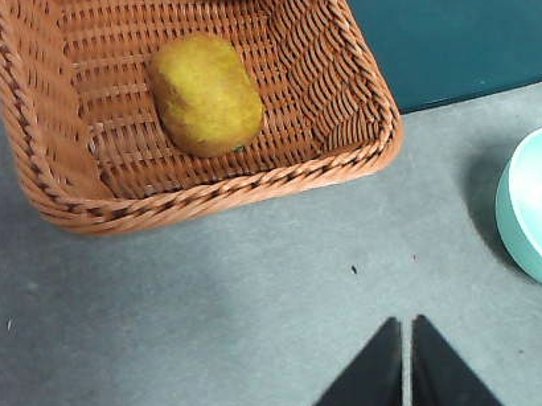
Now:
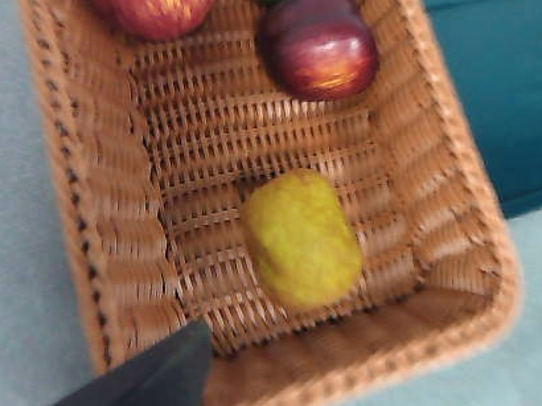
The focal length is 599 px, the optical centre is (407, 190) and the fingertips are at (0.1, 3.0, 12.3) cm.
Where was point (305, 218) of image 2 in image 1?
[210, 63]
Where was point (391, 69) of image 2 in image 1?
out of view
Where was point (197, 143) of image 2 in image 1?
[108, 30]
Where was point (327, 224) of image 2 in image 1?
[230, 71]
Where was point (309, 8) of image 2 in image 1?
out of view
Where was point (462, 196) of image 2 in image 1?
[350, 64]
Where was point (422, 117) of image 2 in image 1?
[313, 7]
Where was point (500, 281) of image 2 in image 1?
[384, 123]
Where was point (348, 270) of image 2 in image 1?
[250, 112]
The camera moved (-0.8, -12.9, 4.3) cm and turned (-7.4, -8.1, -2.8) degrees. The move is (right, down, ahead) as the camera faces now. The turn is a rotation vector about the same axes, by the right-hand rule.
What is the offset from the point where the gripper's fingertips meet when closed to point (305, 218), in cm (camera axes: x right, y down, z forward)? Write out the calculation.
Same point in image 1: (210, 63)
Lens distortion: small
With the camera's turn undone = (210, 63) rotated by (7.4, 8.1, 2.8) degrees = (303, -22)
Disparity in y = -22 - 218 = -240 px
Pixels from centre = -22 - 190 = -212 px
Depth = (focal length * move down - pixels from centre * move ahead) / disparity = (599 * (-12.9) - (-212) * 4.3) / (-240) = (-7727.1 - (-911.6)) / (-240) = -6815.5 / (-240) = 28.4 cm
Right of the camera = (x - centre x) * depth / focal length = (305 - 407) * 28.4 / 599 = -4.8 cm
Down from the camera = (y - centre y) * depth / focal length = (218 - 190) * 28.4 / 599 = 1.3 cm
From the fingertips = (right, down, depth) - fingertips = (-4.8, 1.3, 28.4) - (0.1, 3.0, 12.3) = (-4.9, -1.7, 16.1) cm
Would the fingertips close on that exact spot? no
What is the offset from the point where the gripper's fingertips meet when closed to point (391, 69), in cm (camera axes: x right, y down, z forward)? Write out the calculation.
Same point in image 1: out of view, so can't triangulate
Depth by eye ≈ 34.8 cm
Right of the camera = (x - centre x) * depth / focal length = (391 - 407) * 34.8 / 599 = -0.9 cm
Down from the camera = (y - centre y) * depth / focal length = (69 - 190) * 34.8 / 599 = -7.0 cm
From the fingertips = (right, down, depth) - fingertips = (-0.9, -7.0, 34.8) - (0.1, 3.0, 12.3) = (-1.0, -10.0, 22.5) cm
Would the fingertips close on that exact spot? no
